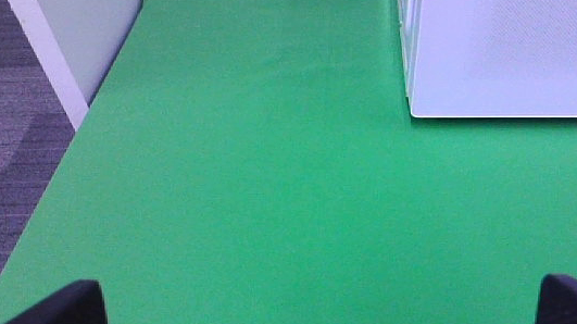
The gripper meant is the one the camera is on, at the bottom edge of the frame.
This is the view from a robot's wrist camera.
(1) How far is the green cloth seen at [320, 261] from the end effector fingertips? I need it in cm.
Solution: 32.1 centimetres
